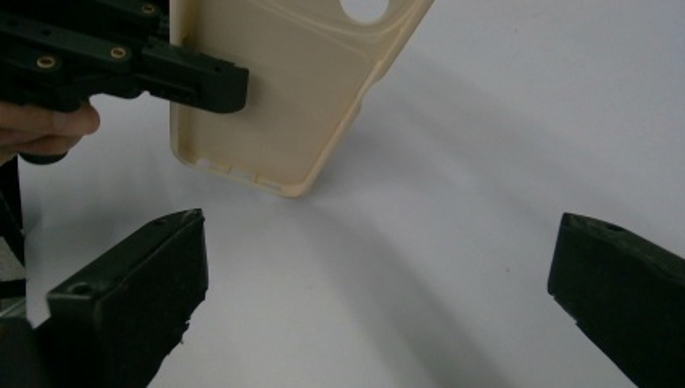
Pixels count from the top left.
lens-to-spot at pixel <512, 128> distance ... 0.220 m
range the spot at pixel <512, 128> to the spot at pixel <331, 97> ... 0.125 m
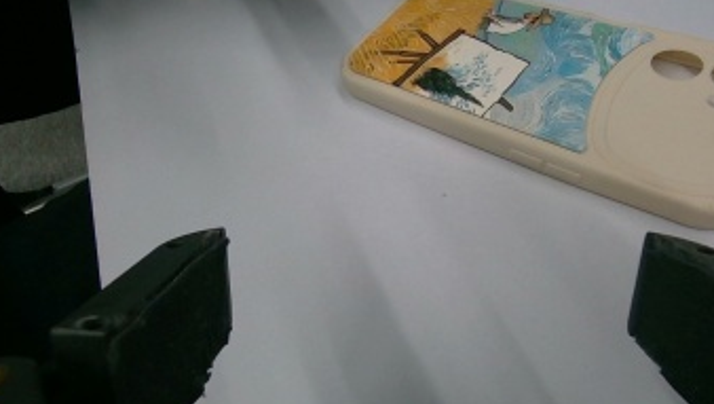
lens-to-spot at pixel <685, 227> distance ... 0.144 m
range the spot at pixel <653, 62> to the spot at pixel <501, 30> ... 0.062 m
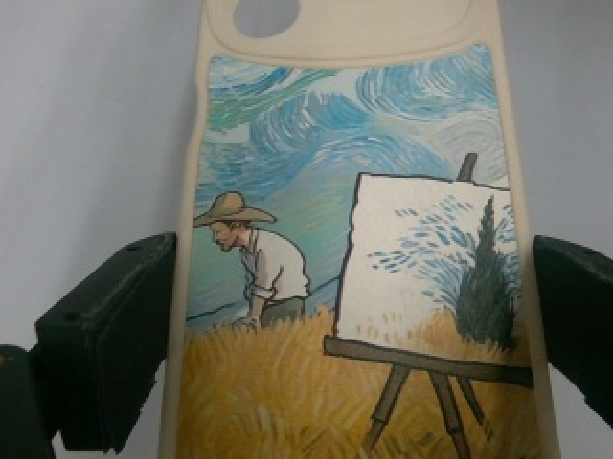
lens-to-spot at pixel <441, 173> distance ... 0.086 m
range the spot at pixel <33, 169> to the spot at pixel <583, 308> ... 0.224 m
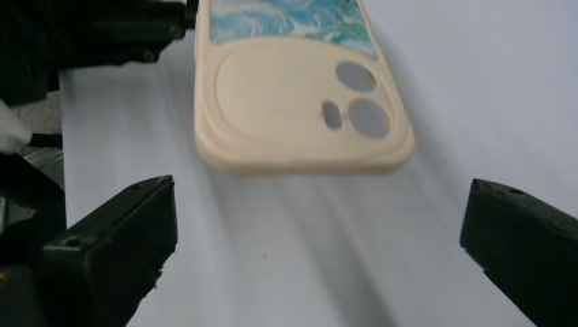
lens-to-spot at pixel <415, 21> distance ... 0.240 m
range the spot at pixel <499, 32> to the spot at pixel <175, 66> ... 0.272 m
